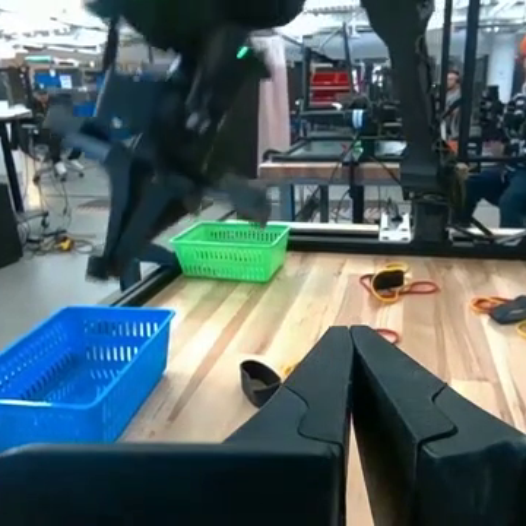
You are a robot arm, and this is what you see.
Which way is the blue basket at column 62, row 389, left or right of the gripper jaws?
left
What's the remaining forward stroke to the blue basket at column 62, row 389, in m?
0.258
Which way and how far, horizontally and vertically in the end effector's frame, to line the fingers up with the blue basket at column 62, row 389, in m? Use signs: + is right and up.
-0.231, -0.189
